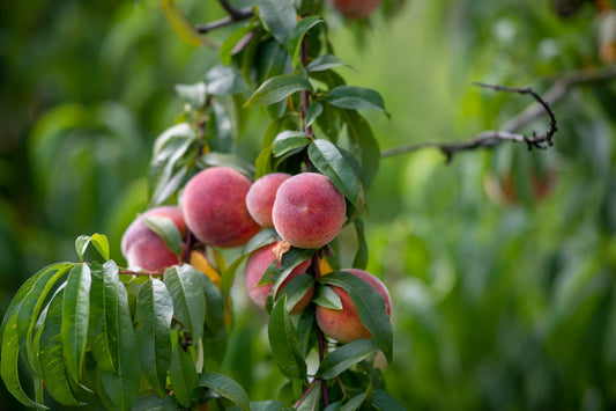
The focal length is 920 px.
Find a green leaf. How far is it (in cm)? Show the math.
Pixel: (154, 332)
Edges: (153, 279), (161, 397)
Apparent size = √((161 - 153)² + (397 - 279)²) = 118 px
Real size ≈ 9.1 cm
Depth = focal length × real size / apparent size = 920 × 9.1 / 118 = 70.9 cm
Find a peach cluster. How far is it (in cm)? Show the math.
Pixel: (249, 213)
Edges: (147, 211), (385, 287)
Apparent size = √((385 - 147)² + (287 - 211)²) = 250 px
Real size ≈ 21.3 cm
Depth = focal length × real size / apparent size = 920 × 21.3 / 250 = 78.4 cm
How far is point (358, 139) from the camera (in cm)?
82.7
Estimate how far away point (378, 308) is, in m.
0.728
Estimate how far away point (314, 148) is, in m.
0.739
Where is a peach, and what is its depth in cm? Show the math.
Pixel: (219, 207)
Edges: (205, 169), (234, 246)
Apparent size = √((234 - 205)² + (246 - 169)²) = 82 px
Real size ≈ 7.3 cm
Depth = focal length × real size / apparent size = 920 × 7.3 / 82 = 81.9 cm
